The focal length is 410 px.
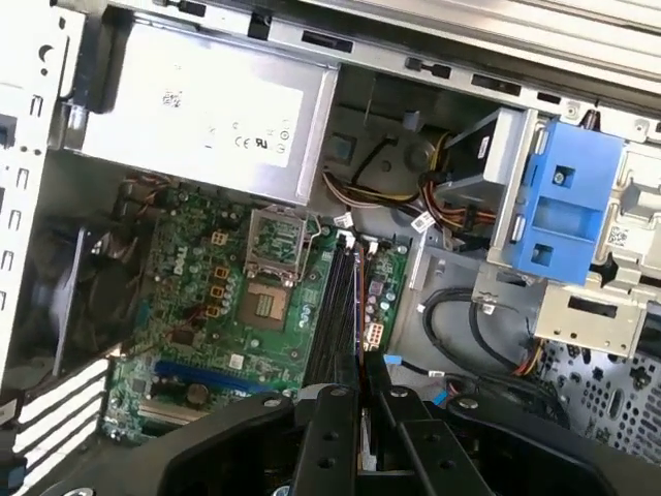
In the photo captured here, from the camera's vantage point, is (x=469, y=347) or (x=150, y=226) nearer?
(x=150, y=226)

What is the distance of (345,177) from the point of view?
376mm

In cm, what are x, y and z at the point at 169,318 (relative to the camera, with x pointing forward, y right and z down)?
(37.7, -15.0, 6.1)

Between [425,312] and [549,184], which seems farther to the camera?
[425,312]

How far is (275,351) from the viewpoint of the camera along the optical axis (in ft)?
1.25

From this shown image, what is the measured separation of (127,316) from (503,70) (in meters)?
0.30

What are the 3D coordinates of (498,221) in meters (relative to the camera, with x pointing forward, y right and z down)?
(0.224, 0.092, -0.017)

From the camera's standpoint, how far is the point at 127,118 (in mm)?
223

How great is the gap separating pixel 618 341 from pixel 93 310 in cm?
32.2

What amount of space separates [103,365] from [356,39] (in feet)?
1.13

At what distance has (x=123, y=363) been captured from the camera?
0.38 metres

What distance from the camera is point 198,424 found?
0.322 ft

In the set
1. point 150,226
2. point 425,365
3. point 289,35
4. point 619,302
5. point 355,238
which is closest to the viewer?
point 289,35

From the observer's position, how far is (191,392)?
0.38 metres

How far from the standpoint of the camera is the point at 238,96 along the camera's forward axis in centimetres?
22.3

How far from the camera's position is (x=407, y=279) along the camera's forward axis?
38.6 cm

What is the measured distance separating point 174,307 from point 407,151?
0.26 m

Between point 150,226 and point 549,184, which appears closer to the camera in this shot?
point 549,184

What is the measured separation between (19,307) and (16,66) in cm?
28.0

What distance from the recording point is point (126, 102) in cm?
22.2

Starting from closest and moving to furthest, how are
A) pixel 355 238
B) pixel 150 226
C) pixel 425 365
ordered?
pixel 150 226 < pixel 355 238 < pixel 425 365

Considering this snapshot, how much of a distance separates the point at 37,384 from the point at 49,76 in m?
0.19

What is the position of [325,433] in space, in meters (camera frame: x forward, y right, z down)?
(0.092, -0.001, 0.041)
